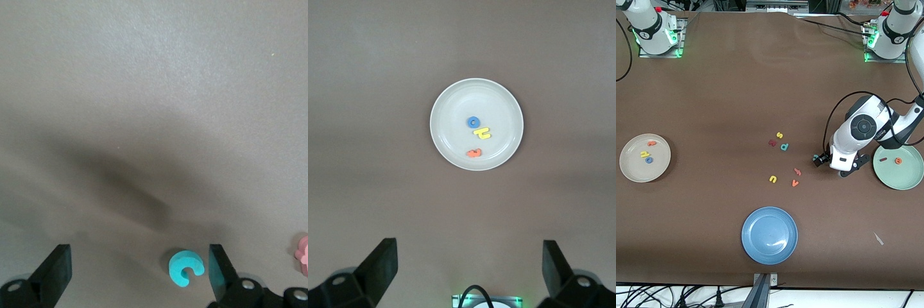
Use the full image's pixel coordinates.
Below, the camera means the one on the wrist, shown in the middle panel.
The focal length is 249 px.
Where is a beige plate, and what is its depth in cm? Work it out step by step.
Pixel: (450, 144)
Opposite edges: (429, 124), (523, 124)
Span in the image = 523 − 429 = 94 px
Real span ≈ 20.2 cm
Distance from the camera = focal length × real span ÷ span in the image = 249 × 20.2 ÷ 94 = 53.5 cm
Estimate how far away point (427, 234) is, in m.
0.637
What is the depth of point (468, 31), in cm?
49.8
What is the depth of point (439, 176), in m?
0.591
